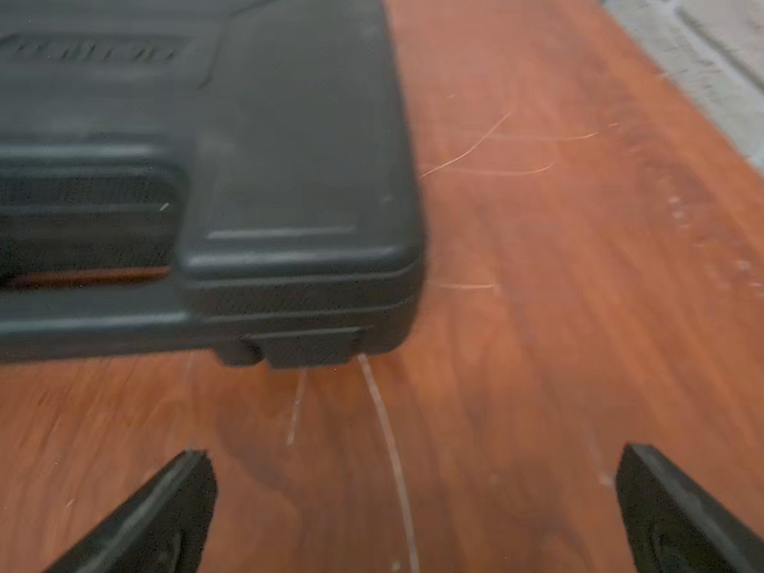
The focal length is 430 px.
How far in front of the end effector tip, along its axis, is the black handled tool case at pixel (93, 152)? Answer in a sentence. -> The axial distance from the jaws to the black handled tool case at pixel (93, 152) is 64 millimeters.
side-to-side offset of the black handled tool case at pixel (93, 152) from fingertips
Answer in a sentence. -> The left/right gap between the gripper fingers and the black handled tool case at pixel (93, 152) measures 101 millimeters left.
up or down, end-effector frame, gripper line to the black handled tool case at pixel (93, 152), how far
Answer in a sentence. -> The gripper's vertical error to the black handled tool case at pixel (93, 152), expressed in its own frame, is 49 millimeters up.
